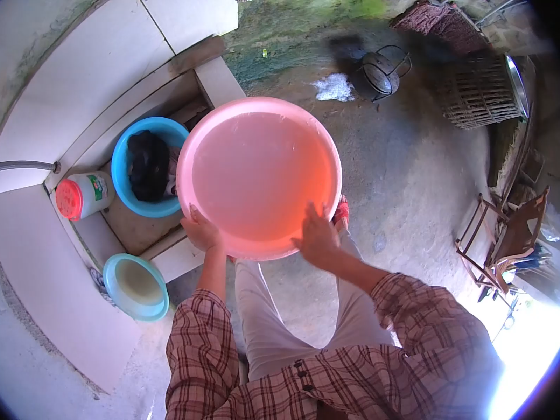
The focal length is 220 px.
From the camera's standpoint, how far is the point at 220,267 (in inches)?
17.06

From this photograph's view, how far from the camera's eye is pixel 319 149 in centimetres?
52.8

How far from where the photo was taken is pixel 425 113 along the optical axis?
112.1cm

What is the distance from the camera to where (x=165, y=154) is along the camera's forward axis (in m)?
0.686

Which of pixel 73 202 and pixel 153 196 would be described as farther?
pixel 153 196

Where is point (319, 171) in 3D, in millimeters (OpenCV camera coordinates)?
(102, -98, 537)

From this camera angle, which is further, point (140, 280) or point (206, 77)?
point (140, 280)

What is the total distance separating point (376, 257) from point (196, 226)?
42.96 inches

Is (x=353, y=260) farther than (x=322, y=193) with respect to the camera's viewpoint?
No

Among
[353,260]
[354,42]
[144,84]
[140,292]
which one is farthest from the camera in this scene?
[354,42]

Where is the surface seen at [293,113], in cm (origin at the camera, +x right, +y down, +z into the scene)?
(3.5, -22.3, 46.9)

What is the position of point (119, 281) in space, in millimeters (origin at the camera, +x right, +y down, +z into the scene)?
(-559, 265, 580)

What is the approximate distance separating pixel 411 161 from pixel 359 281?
40.40 inches

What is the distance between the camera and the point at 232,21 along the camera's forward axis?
46.9 cm

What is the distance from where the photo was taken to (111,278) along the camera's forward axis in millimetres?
549

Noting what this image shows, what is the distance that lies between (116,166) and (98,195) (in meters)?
0.141

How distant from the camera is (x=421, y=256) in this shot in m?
1.300

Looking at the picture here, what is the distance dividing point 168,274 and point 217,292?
37.2cm

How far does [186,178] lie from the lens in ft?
1.553

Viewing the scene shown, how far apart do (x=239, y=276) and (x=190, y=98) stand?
0.745 metres

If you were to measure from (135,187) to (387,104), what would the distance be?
135.0 cm

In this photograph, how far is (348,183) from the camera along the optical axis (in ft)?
3.534

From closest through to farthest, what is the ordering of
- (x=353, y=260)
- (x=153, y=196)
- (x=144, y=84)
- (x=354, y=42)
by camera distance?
(x=353, y=260), (x=144, y=84), (x=153, y=196), (x=354, y=42)
